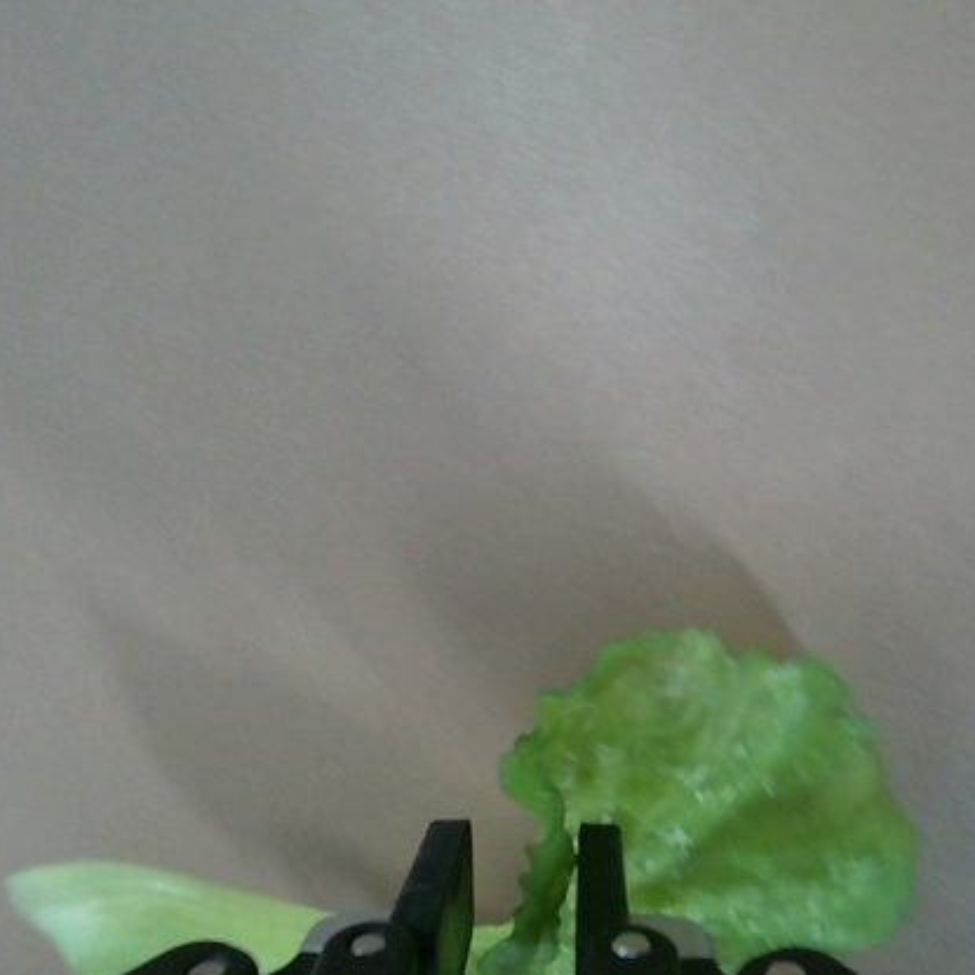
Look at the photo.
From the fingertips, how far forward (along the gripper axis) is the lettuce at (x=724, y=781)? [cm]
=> 0.6 centimeters
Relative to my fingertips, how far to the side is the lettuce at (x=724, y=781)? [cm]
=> 3.7 centimeters to the right
